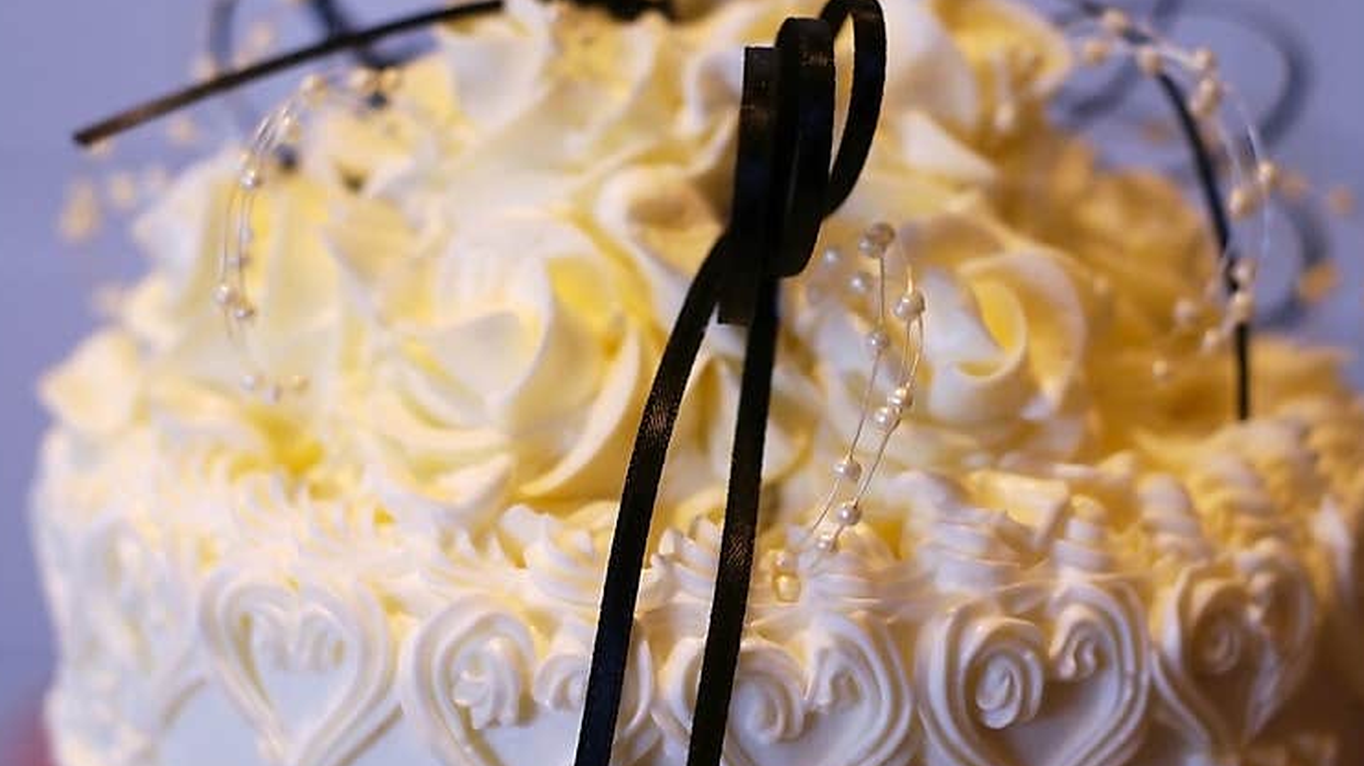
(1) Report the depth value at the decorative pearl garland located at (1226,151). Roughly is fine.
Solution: 42 cm.
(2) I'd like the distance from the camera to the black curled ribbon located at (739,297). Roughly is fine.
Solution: 37 cm.
